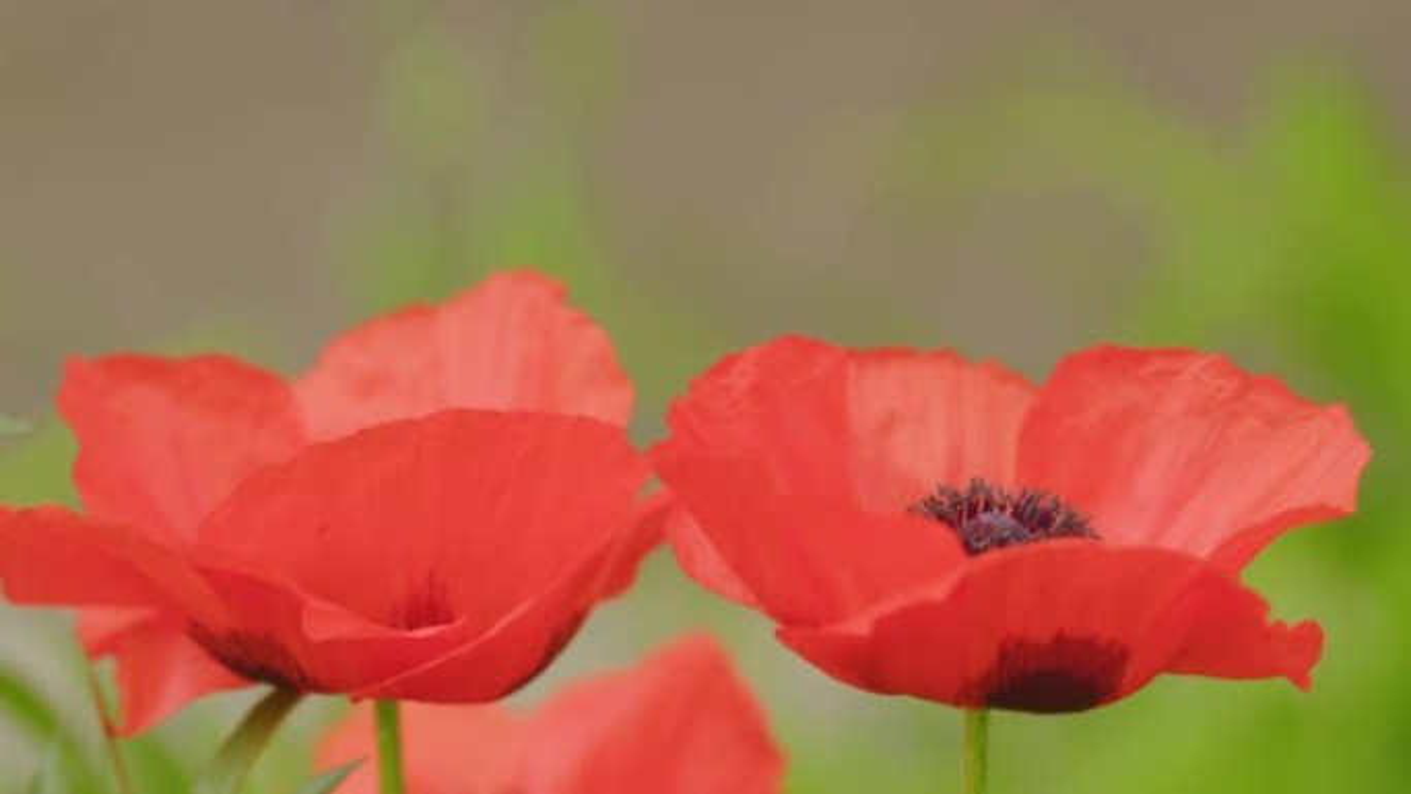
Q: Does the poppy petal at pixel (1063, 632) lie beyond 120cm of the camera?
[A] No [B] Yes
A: A
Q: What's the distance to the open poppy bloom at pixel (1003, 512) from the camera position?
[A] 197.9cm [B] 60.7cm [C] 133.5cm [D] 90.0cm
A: D
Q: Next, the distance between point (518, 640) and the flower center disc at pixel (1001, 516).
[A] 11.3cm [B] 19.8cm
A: A
